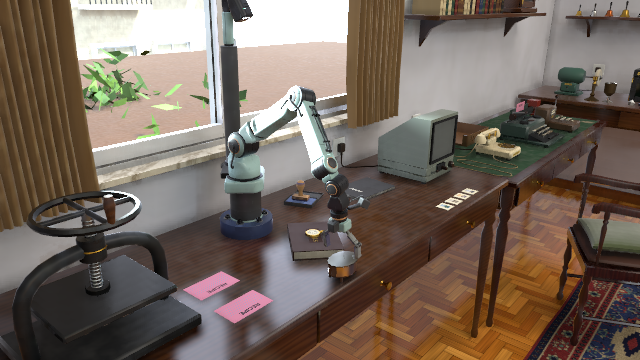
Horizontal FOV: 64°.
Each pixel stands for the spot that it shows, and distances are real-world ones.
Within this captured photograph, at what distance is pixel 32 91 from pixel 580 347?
2.427 m

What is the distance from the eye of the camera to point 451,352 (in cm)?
233.6

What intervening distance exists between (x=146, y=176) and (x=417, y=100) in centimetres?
166.2

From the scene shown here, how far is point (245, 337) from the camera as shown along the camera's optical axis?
1141 millimetres

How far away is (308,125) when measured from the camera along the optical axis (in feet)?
4.327

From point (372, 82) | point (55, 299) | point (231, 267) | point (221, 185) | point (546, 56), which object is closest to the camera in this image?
point (55, 299)

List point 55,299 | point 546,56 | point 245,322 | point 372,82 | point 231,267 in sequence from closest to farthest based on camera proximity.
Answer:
point 55,299, point 245,322, point 231,267, point 372,82, point 546,56

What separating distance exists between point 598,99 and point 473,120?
104.0 cm

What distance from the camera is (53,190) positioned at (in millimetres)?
1265

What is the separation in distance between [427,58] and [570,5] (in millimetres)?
2046

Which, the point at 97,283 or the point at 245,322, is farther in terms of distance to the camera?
the point at 245,322

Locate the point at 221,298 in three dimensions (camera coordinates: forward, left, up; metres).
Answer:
(1.288, 0.248, -0.298)

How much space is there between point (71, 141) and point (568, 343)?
228.0cm

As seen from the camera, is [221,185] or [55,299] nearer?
[55,299]

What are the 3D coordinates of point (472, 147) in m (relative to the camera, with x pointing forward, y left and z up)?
(2.761, -0.823, 0.175)

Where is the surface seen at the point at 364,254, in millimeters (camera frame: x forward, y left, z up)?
(1520, -132, -221)

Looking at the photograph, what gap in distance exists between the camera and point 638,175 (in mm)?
4029

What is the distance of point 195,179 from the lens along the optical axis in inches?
67.86

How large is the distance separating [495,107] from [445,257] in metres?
1.188

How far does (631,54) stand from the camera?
385.9 centimetres

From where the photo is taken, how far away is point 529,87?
13.464ft

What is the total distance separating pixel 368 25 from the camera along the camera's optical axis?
211.2cm

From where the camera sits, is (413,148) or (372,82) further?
(372,82)
